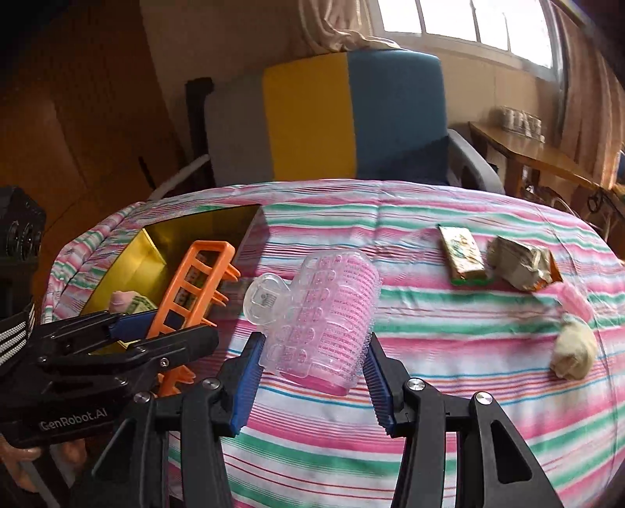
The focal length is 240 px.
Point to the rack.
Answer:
(191, 285)

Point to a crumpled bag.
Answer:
(520, 266)

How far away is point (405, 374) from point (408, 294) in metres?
0.18

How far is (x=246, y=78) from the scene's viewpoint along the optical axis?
792 millimetres

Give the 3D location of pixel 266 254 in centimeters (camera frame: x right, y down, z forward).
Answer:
(-6.4, -2.8, 33.4)

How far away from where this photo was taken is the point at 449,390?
0.539ft

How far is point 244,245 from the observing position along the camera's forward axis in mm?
265

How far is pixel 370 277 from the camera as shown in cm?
11.1

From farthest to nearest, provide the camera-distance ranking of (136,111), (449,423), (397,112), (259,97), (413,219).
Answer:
(136,111), (259,97), (397,112), (413,219), (449,423)

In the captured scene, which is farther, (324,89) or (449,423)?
(324,89)

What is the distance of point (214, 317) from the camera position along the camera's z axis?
0.21 meters

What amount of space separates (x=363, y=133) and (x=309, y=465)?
97.5 cm

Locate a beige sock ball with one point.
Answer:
[574,352]

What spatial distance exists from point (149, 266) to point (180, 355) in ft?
1.24

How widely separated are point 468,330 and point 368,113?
86.4cm

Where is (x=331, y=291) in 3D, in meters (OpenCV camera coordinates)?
(0.008, 0.007, 0.104)

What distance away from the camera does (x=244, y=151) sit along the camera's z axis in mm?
994

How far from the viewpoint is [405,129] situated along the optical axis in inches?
29.07

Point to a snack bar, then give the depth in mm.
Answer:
(463,254), 251 mm

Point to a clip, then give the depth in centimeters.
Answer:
[324, 317], 9.8 centimeters

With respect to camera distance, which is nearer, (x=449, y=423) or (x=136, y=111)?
(x=449, y=423)

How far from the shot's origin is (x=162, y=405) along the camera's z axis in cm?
6.2

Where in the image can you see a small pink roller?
(576, 301)
